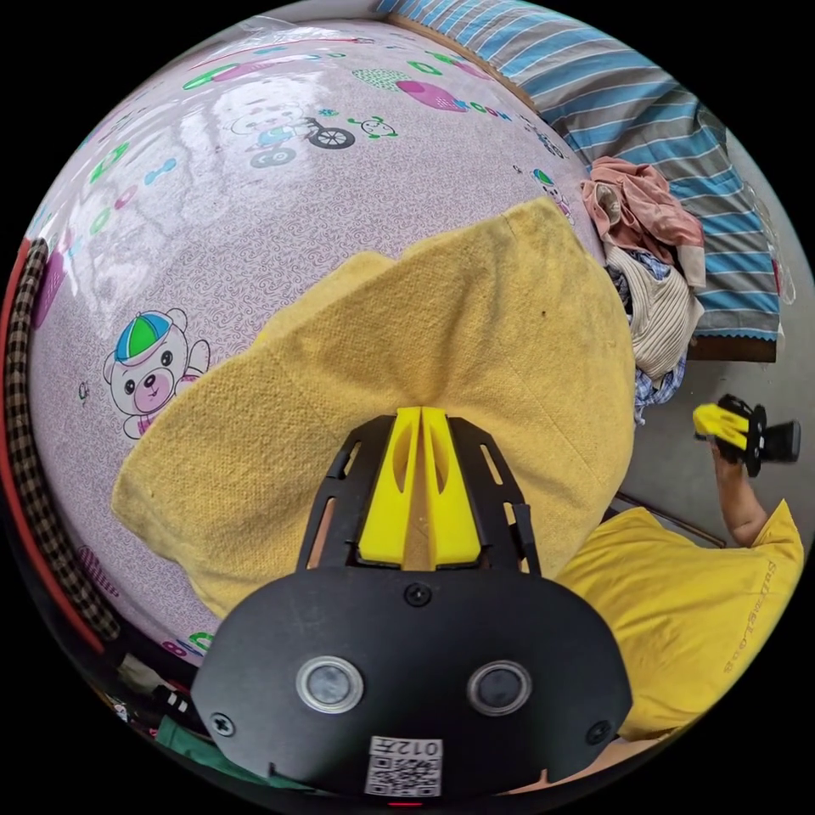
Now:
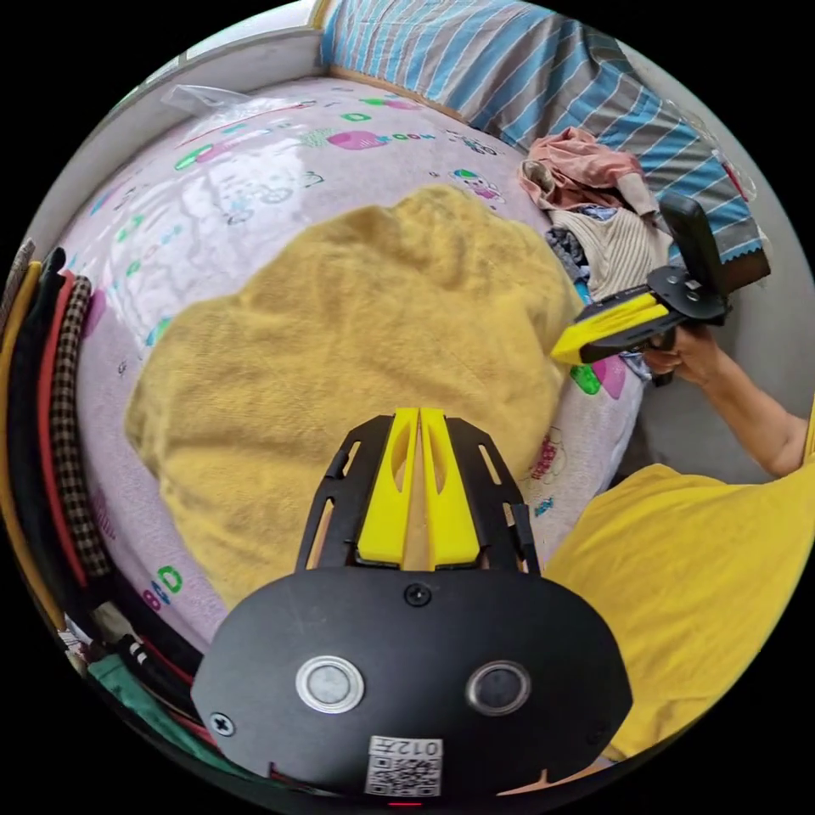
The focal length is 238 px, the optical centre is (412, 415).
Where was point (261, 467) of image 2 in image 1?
hidden
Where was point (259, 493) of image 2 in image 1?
hidden
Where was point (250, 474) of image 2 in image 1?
hidden
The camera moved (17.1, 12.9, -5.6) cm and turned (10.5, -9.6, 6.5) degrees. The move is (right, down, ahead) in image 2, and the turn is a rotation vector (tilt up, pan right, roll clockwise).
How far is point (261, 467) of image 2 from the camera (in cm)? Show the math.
Match in image 1: hidden, so can't triangulate
Estimated depth ~ 19.7 cm
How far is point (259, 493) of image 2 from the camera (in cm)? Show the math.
Match in image 1: hidden, so can't triangulate
Estimated depth ~ 19.2 cm
